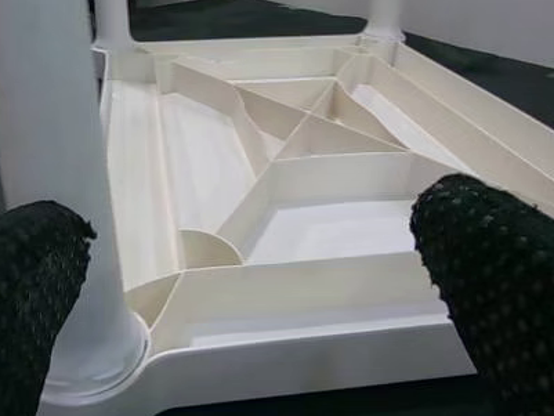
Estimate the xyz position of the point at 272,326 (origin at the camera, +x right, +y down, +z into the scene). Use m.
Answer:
(-0.002, 0.049, 0.241)

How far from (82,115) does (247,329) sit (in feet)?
0.373

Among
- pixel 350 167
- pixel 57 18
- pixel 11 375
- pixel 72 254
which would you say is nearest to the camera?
pixel 11 375

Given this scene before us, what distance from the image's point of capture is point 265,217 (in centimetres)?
33.5

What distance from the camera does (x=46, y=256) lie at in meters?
0.082

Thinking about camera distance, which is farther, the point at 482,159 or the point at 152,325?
the point at 482,159

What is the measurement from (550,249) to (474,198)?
0.058 ft

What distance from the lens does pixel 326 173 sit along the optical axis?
346 mm

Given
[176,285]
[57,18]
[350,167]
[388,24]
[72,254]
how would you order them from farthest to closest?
[388,24], [350,167], [176,285], [57,18], [72,254]

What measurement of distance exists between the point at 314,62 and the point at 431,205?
1.635 ft

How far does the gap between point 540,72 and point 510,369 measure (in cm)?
71.0

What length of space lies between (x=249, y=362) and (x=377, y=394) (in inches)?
2.31

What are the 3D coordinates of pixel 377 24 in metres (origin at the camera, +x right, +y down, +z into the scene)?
(0.123, -0.227, 0.700)

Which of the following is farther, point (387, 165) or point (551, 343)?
point (387, 165)

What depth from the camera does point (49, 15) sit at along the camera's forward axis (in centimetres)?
15.6

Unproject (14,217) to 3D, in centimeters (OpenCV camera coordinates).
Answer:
(-4.2, 0.2, 8.7)

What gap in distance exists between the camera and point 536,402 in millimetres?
74

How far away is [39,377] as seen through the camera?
0.252 ft

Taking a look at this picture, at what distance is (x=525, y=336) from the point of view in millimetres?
75

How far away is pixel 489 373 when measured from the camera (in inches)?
3.30

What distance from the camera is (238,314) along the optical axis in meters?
0.236

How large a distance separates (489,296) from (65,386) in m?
0.166

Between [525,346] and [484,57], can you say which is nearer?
[525,346]
